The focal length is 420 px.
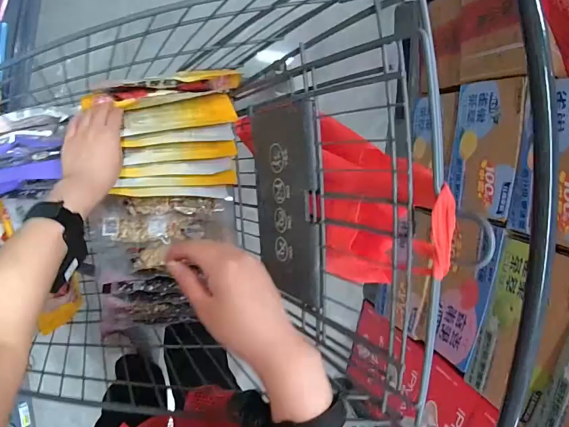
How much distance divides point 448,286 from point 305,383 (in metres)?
0.739

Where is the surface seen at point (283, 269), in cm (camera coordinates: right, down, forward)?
(-0.1, 7.7, 58.0)

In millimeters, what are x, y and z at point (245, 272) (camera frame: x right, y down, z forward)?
(-30, 45, 321)

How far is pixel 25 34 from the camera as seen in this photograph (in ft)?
3.034

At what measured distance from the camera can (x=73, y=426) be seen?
3.821 feet

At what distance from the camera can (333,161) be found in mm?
477

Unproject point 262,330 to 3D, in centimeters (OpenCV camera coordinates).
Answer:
(-1.6, 8.7, 30.4)

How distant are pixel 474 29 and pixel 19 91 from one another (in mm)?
1176

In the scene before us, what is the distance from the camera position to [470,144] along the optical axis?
912 millimetres

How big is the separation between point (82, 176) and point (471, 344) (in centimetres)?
79.5

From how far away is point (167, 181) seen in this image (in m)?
0.630

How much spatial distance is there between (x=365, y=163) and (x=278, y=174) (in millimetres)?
140

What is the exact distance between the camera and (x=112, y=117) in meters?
0.477

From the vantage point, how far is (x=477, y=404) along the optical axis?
29.31 inches

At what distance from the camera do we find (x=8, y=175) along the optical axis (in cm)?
50.2

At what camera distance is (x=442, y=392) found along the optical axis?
0.883m
